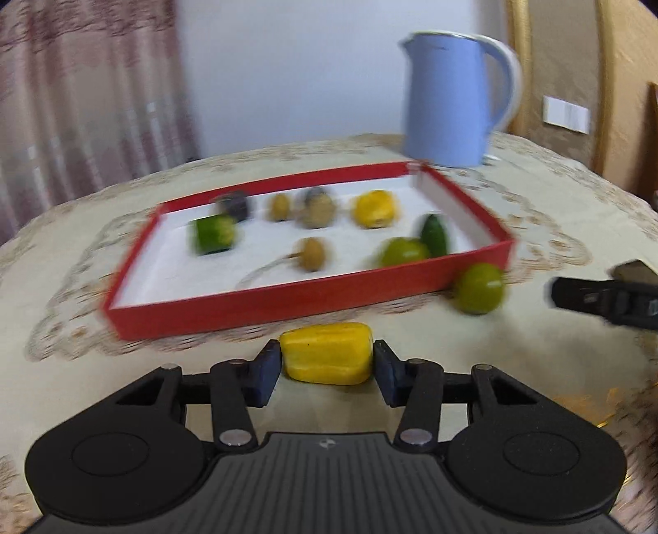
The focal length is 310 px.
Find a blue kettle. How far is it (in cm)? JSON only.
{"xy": [451, 123], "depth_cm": 41.8}
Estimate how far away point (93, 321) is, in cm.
20.9
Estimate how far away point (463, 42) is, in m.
0.340
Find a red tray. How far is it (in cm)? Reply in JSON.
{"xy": [327, 293], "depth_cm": 19.4}
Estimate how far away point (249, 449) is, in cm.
5.7
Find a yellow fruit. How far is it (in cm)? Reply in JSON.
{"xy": [334, 353], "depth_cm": 13.9}
